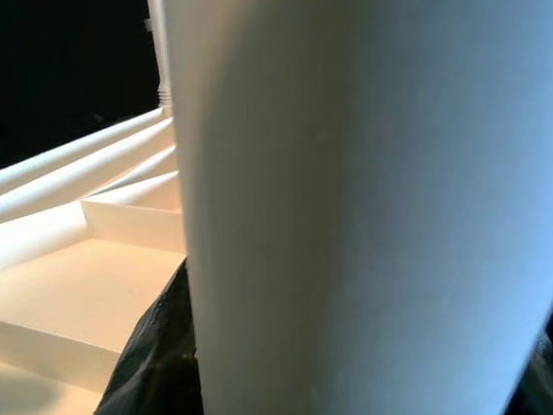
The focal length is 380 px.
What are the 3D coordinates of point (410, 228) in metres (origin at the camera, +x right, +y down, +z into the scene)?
(0.018, 0.003, 0.051)

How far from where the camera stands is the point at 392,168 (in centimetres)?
4.7

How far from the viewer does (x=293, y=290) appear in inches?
2.15

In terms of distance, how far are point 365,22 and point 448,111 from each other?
0.014 meters

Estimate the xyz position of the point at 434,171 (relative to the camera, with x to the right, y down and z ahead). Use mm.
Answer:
(20, -4, 48)

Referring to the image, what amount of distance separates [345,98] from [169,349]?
4.8 centimetres

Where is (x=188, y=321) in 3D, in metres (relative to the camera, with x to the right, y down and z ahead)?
(-0.015, 0.020, 0.066)

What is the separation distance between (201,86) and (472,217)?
4.0 centimetres

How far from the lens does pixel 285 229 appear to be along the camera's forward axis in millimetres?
51

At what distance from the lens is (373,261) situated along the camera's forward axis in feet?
0.172

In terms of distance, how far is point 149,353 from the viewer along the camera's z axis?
0.204 ft

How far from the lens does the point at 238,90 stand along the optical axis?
4.7 cm

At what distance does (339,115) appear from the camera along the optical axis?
44 millimetres

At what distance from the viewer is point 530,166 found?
4.9 centimetres

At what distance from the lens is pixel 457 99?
0.146ft

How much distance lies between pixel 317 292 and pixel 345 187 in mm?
16

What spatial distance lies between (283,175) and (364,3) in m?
0.021
